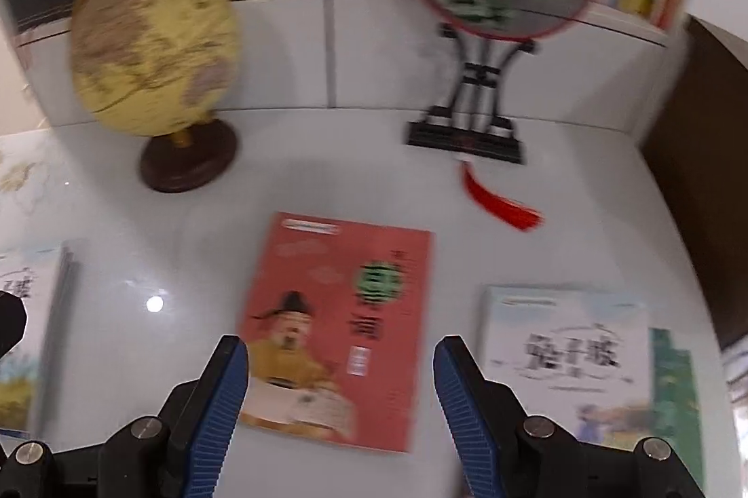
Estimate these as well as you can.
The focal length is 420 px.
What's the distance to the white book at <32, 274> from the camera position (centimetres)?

Depth: 37.9 cm.

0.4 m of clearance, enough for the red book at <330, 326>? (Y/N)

Y

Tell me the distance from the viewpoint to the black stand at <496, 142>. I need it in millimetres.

Depth: 497 mm.

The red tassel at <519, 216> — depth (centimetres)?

I'd say 44.2 cm.

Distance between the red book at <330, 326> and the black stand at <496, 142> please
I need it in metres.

Looks like 0.317 m.

